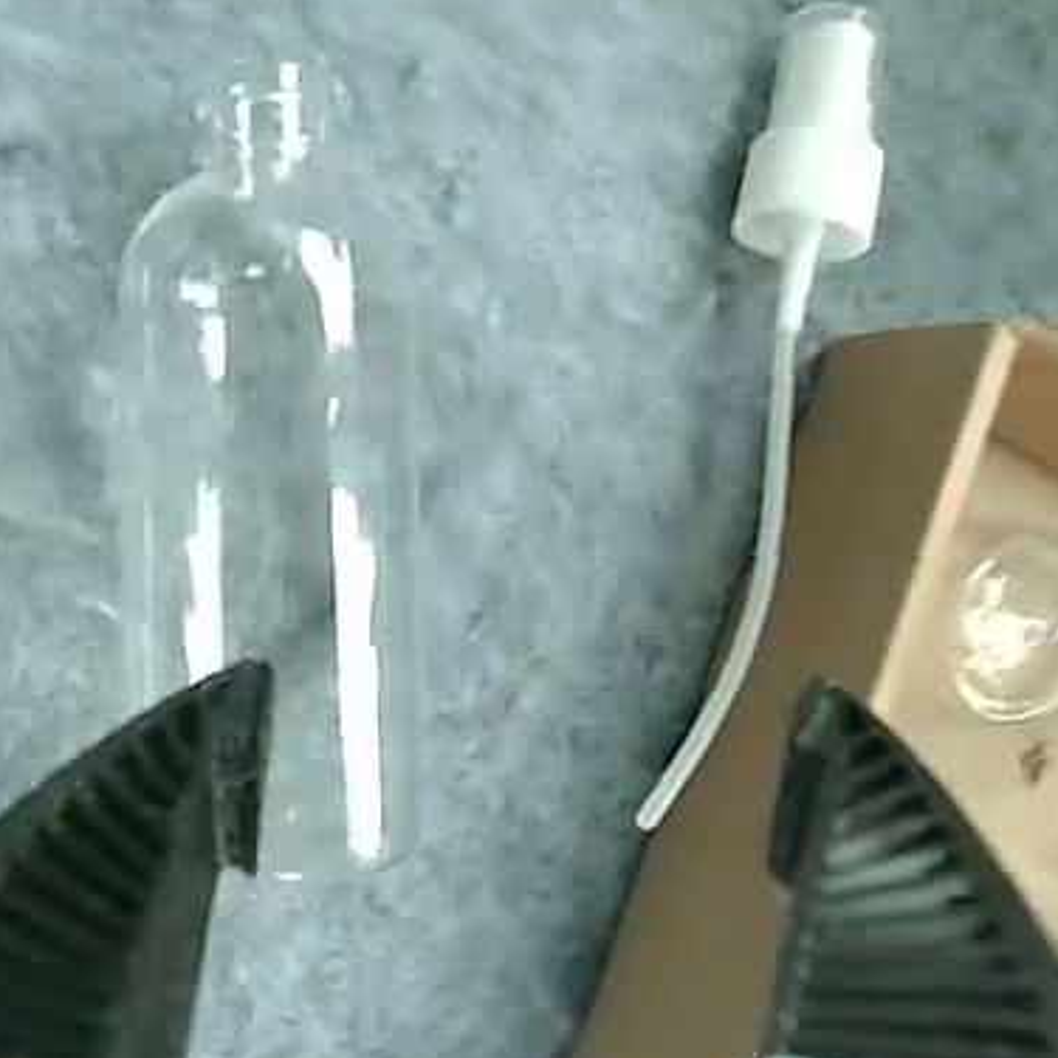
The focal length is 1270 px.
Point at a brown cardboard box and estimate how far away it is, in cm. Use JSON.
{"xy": [946, 438], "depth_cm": 20.0}
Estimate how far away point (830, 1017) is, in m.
0.086
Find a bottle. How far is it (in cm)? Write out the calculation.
Location: (269, 379)
Endpoints: (261, 83), (275, 873)
Size in pixels = √((275 − 261)² + (873 − 83)²) = 790 px
True size ≈ 12.4 cm
Depth = focal length × true size / size in pixels = 1270 × 12.4 / 790 = 19.9 cm
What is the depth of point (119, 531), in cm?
19.1
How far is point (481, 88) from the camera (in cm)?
21.1
